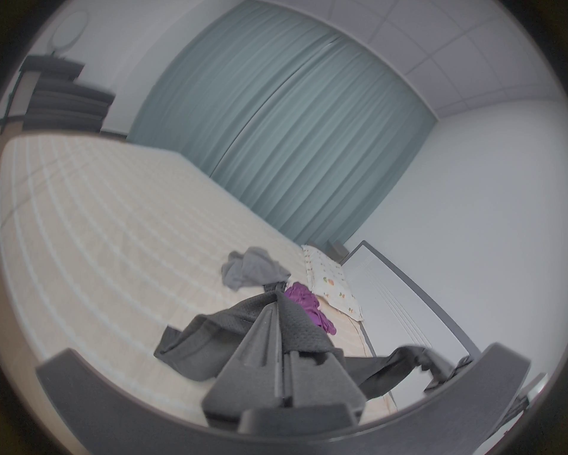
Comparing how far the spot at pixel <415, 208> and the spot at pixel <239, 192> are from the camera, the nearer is the spot at pixel <415, 208>.
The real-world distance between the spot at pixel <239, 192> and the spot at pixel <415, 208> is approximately 1.74 metres.
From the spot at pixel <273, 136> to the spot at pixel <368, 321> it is 1.80 metres.
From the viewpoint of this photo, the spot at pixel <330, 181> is 1.58 metres away.
